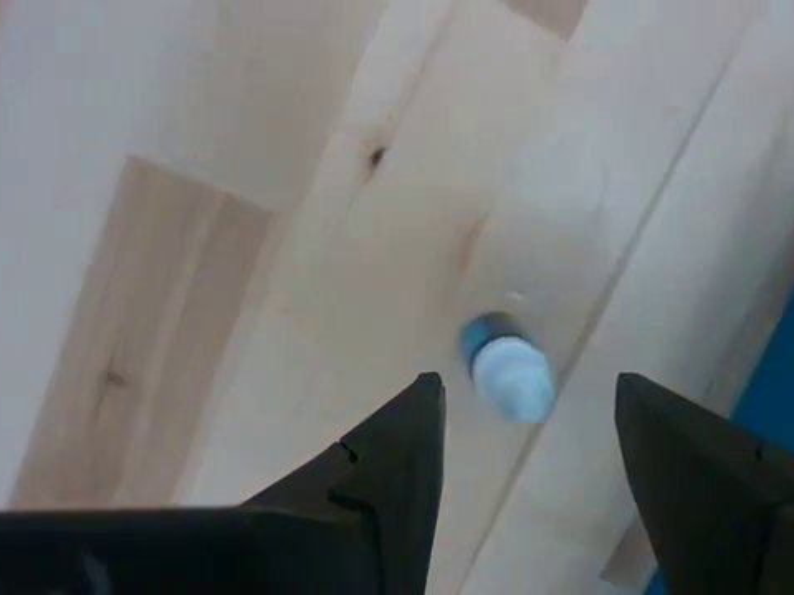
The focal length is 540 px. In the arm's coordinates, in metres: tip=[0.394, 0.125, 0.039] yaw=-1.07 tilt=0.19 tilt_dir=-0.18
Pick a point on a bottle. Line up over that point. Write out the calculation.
Bottle: pixel (508, 372)
Spot straight below the gripper: (512, 359)
Offset right in the image ≈ -0.001 m
Offset up in the image ≈ -0.003 m
Image right, in the arm's axes = (cos(yaw), sin(yaw)) = (cos(-1.07), sin(-1.07)) = (0.480, -0.877)
Image up, in the arm's axes = (-sin(yaw), cos(yaw)) = (0.877, 0.480)
Move = offset right × image right + offset up × image up = -0.001 × (0.480, -0.877) + (-0.003) × (0.877, 0.480) = (-0.003, -0.001) m
Target = tip + move = (0.394, 0.125) + (-0.003, -0.001) = (0.391, 0.124) m
Distance to move = √((-0.003)² + (-0.001)²) = 0.003 m
Lined up before the move (within 0.02 m)? 0.003 < 0.02, so yes
